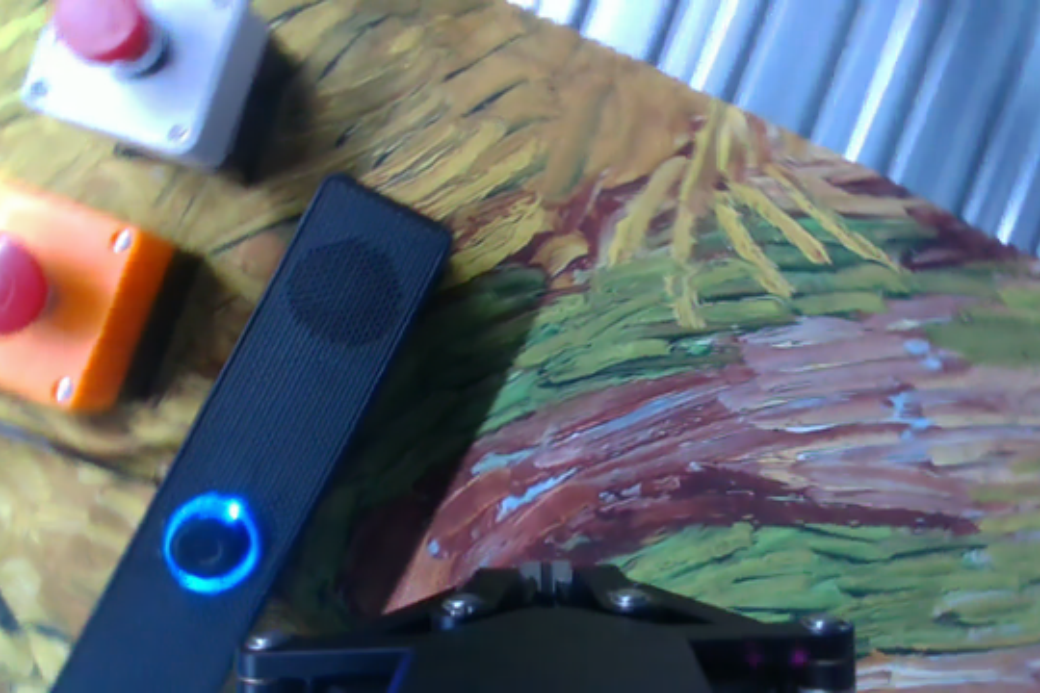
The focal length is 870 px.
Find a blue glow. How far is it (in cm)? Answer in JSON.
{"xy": [212, 507], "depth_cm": 34.2}
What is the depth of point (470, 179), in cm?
40.7
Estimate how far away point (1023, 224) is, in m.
0.410
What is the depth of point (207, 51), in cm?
34.1
